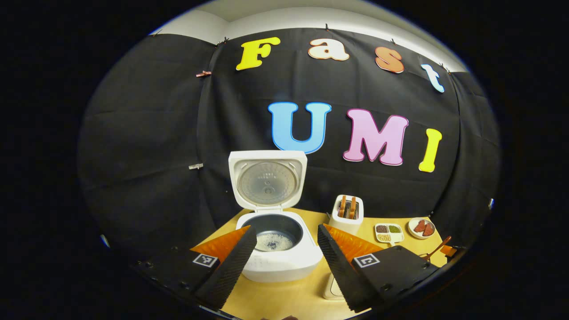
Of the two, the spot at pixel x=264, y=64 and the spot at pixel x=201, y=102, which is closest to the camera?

the spot at pixel x=264, y=64

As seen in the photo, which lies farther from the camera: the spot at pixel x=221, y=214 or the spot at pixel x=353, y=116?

the spot at pixel x=221, y=214

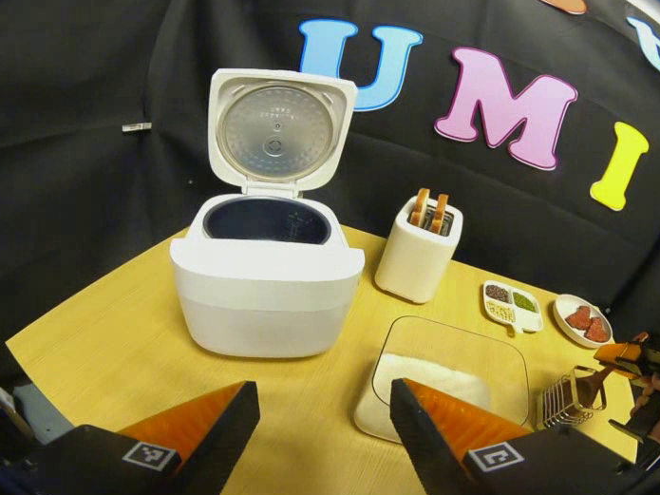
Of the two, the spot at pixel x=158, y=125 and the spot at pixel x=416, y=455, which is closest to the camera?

the spot at pixel x=416, y=455

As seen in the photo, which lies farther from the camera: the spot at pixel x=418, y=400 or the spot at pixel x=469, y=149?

the spot at pixel x=469, y=149

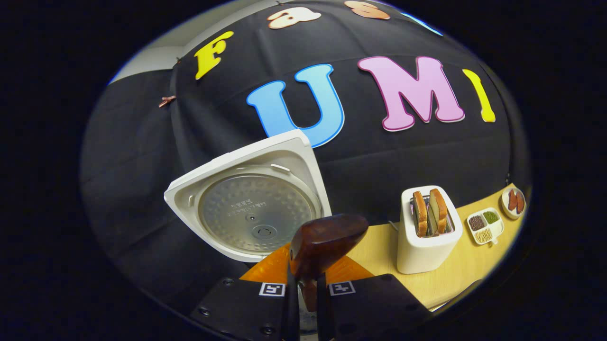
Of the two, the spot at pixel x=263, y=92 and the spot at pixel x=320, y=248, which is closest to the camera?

the spot at pixel x=320, y=248

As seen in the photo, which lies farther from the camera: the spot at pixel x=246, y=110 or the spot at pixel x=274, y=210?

the spot at pixel x=246, y=110

